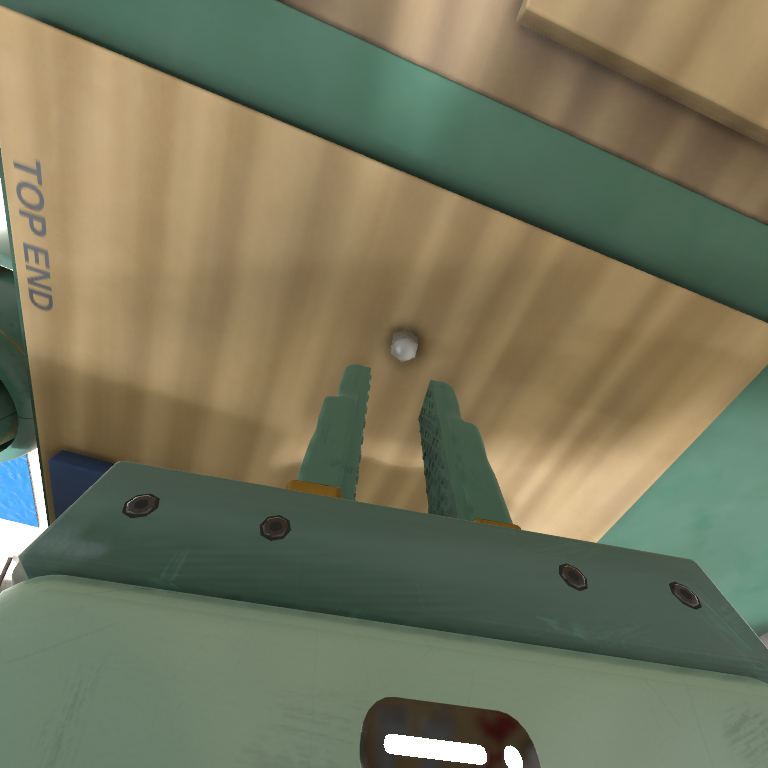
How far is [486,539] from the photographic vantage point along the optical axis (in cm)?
6.3

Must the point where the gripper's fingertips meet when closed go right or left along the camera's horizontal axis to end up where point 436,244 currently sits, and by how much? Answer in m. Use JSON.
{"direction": "right", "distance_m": 0.021}

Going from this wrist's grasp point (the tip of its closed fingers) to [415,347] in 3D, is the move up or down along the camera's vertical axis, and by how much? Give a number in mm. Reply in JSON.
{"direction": "up", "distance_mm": 23}

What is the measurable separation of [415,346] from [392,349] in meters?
0.01

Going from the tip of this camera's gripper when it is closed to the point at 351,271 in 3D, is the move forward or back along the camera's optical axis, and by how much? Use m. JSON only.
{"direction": "forward", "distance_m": 0.028}

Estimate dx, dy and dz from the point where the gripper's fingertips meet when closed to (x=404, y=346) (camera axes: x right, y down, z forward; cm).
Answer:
(0.5, -2.3, 2.9)

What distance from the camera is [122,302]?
0.19m

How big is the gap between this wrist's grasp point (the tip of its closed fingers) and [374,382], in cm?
5.8

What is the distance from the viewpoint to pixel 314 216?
16.9cm

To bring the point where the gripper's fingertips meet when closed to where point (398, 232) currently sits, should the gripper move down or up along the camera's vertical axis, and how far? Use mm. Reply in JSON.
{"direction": "up", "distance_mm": 77}

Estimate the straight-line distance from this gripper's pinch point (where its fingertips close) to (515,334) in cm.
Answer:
8.4

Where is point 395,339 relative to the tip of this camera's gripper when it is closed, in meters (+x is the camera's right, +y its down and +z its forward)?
(0.001, -0.027, 0.033)

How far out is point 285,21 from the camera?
0.486ft

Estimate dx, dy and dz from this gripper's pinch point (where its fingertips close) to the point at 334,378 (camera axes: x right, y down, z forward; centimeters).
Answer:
(-3.4, -0.7, 5.7)

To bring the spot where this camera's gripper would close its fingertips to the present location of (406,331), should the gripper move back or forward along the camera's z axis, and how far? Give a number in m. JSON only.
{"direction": "forward", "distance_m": 0.038}

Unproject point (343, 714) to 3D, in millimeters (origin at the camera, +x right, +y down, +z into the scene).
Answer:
(-4, 35, 38)

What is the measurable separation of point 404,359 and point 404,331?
1.7cm

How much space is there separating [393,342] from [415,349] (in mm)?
12

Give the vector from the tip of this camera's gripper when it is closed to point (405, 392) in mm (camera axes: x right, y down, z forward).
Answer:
(8, 1, 60)

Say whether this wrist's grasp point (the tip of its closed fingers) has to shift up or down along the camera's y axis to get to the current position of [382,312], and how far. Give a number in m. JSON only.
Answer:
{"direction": "up", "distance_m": 0.042}
